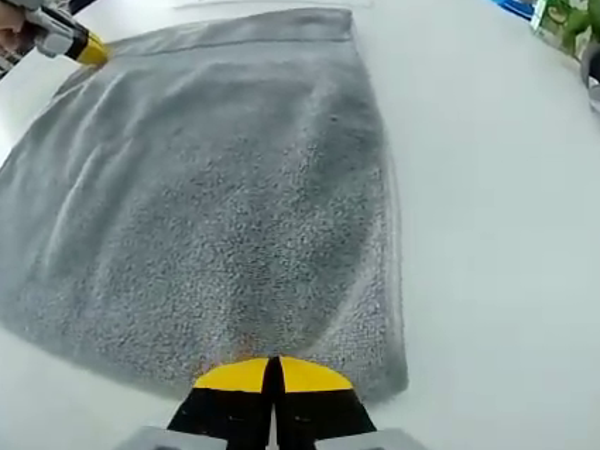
The camera is separated from the towel at [206, 193] by 14.7 cm.
The distance between the lens and the point at [244, 258] is 12.9 cm.
Seen from the camera, the point at [380, 284] lies at a depth of 12.8 cm.
Comparing the point at [237, 240] and the point at [27, 172], the more distant object is the point at [27, 172].
The estimated depth of the point at [418, 229] from the camera is 15.2 cm.
Straight-line distance, the towel at [206, 193] to the point at [27, 172]: 16.6 cm.
The depth at the point at [369, 315] is 12.3 cm.
